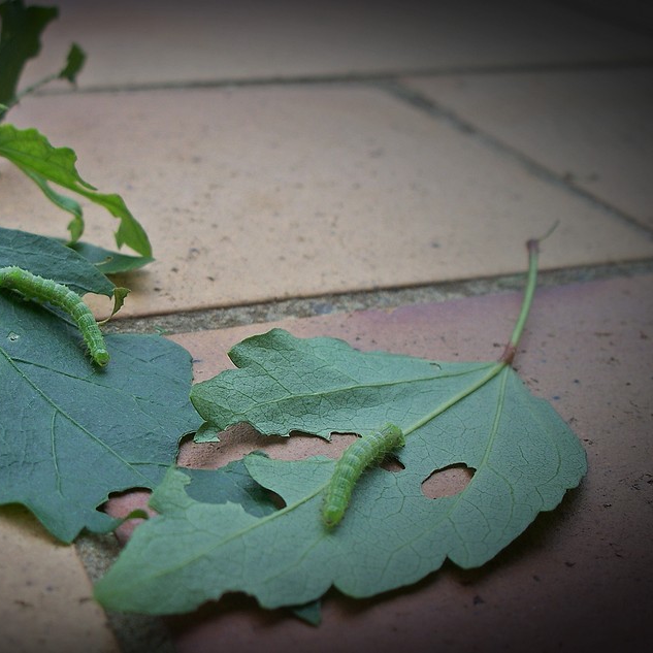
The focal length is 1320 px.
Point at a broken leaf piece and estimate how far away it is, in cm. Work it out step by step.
Location: (380, 496)
Opposite edges: (95, 587), (557, 414)
Apparent span = √((557 - 95)² + (587 - 414)²) = 493 px
Real span ≈ 8.3 cm
Distance = focal length · real span / apparent span = 1320 · 8.3 / 493 = 22.2 cm
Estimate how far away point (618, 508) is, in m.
0.23
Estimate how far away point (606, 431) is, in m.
0.25
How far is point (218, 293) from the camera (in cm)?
27.6
